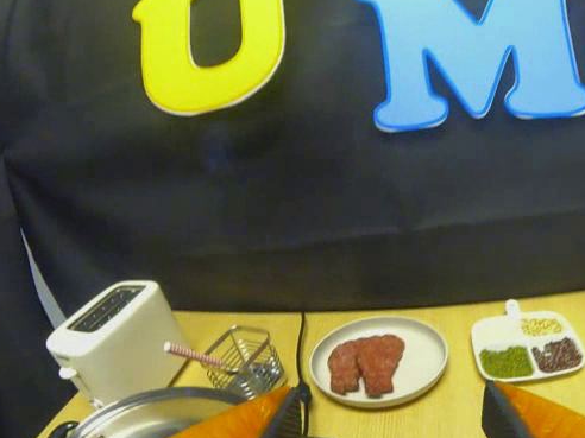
- Distance, the spot at pixel (364,270) to the spot at pixel (354,32) (m)?
- Estimated: 0.443 m.
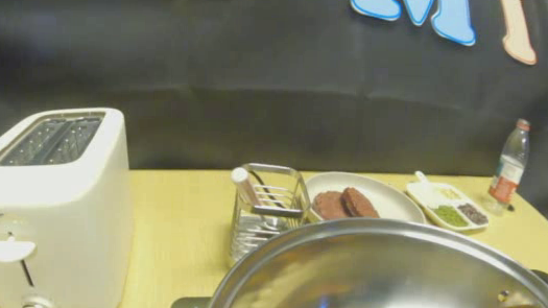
- Distance, the spot at pixel (401,70) to the white toaster at (45,218) (m)?
- Estimated: 0.704 m.
